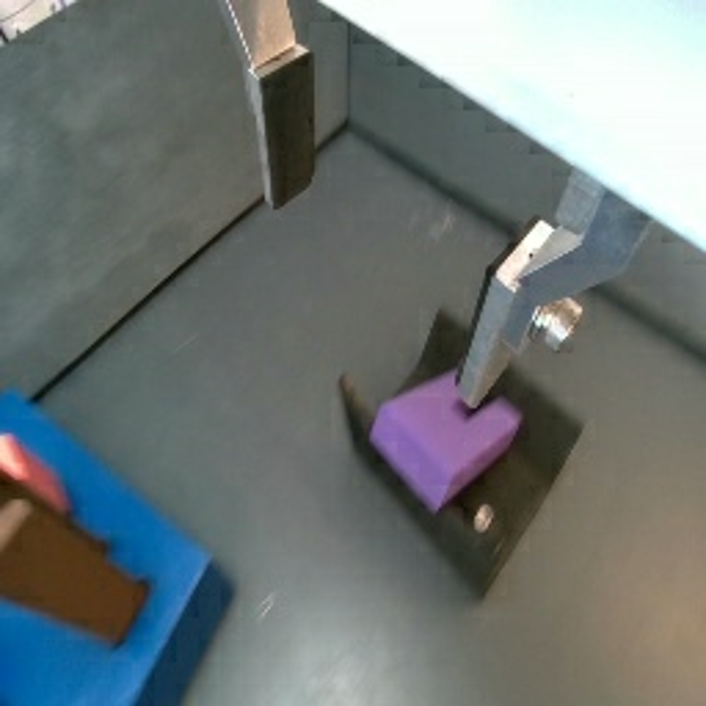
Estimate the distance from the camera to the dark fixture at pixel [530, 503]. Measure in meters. 0.29 meters
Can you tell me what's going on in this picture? Two metal gripper fingers reach into a grey-walled bin, with one touching a purple notched block on a dark curved piece, while a blue object with brown and reddish pieces sits at the lower left.
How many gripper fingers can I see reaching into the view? Two gripper fingers are visible.
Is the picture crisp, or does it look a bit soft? It looks a bit soft and blurry, especially toward the lower part.
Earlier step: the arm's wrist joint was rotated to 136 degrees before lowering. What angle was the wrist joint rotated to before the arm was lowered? 136 degrees
